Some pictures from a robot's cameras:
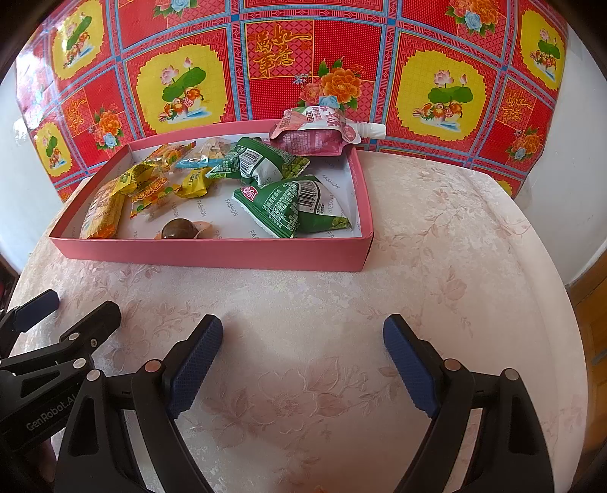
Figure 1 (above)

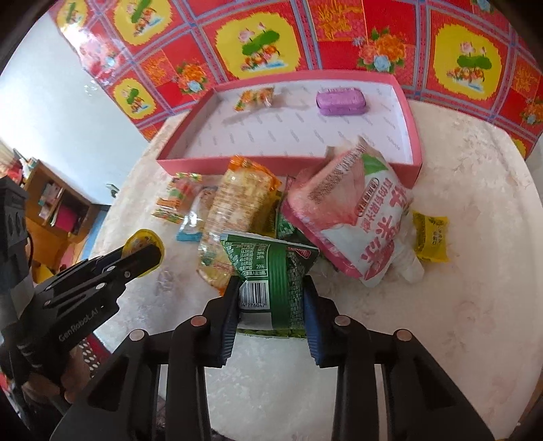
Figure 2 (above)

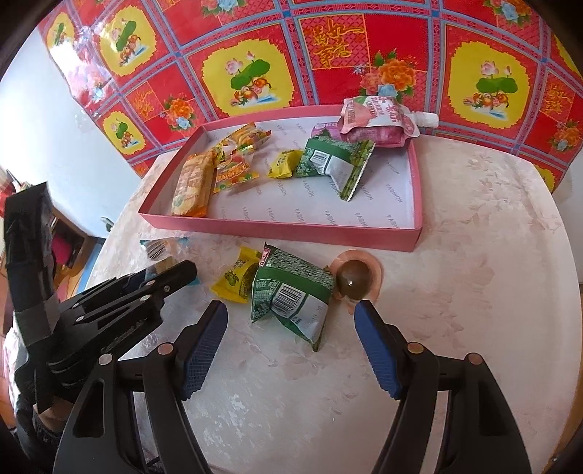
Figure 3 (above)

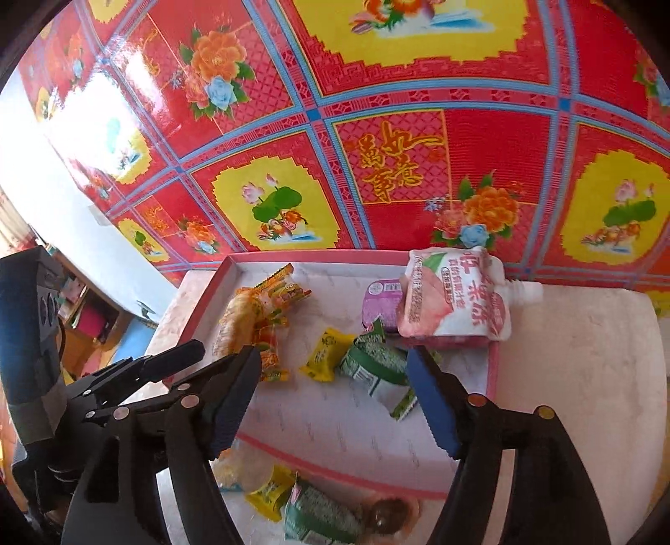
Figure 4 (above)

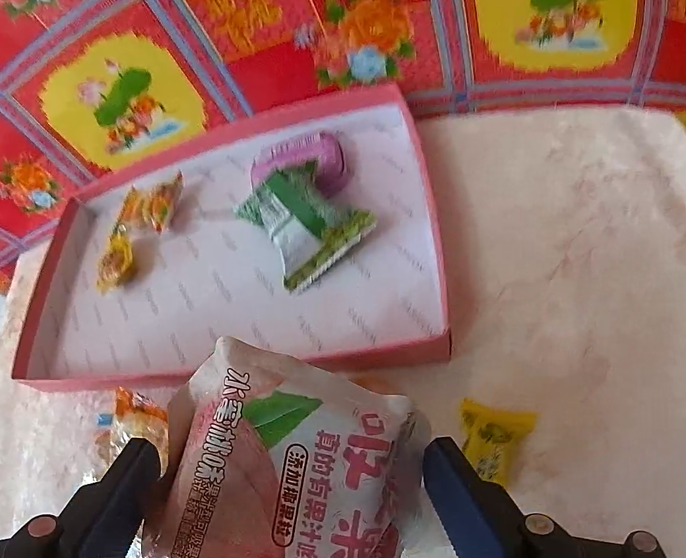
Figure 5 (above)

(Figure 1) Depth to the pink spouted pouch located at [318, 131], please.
The pink spouted pouch located at [318, 131] appears at a camera distance of 16.3 cm.

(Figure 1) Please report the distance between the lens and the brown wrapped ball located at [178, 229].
The camera is separated from the brown wrapped ball located at [178, 229] by 14.0 cm.

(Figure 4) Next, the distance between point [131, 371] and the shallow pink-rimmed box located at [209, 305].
Point [131, 371] and the shallow pink-rimmed box located at [209, 305] sit about 14.1 cm from each other.

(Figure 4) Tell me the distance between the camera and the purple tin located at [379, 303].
The camera is separated from the purple tin located at [379, 303] by 19.9 cm.

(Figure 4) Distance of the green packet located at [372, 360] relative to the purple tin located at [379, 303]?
The distance separating the purple tin located at [379, 303] and the green packet located at [372, 360] is roughly 5.7 cm.

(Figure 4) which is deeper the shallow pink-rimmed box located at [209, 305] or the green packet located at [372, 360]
Of the shallow pink-rimmed box located at [209, 305] and the green packet located at [372, 360], the camera is farther from the shallow pink-rimmed box.

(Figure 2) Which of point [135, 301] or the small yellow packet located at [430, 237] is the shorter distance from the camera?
Comparing how far point [135, 301] and the small yellow packet located at [430, 237] are from the camera, the nearer is the small yellow packet located at [430, 237].

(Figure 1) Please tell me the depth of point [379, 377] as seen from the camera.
Point [379, 377] has a depth from the camera of 10.2 cm.

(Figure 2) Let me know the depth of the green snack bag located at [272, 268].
The green snack bag located at [272, 268] lies at roughly 9.9 cm from the camera.

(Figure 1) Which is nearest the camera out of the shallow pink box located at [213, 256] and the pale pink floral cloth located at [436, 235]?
Between the shallow pink box located at [213, 256] and the pale pink floral cloth located at [436, 235], the one that comes first in depth is the shallow pink box.

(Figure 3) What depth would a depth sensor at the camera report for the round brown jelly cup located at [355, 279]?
By my estimate, the round brown jelly cup located at [355, 279] is 14.1 cm from the camera.

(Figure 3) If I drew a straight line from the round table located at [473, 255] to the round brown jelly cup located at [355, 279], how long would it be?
The distance of the round table located at [473, 255] from the round brown jelly cup located at [355, 279] is about 10.4 cm.

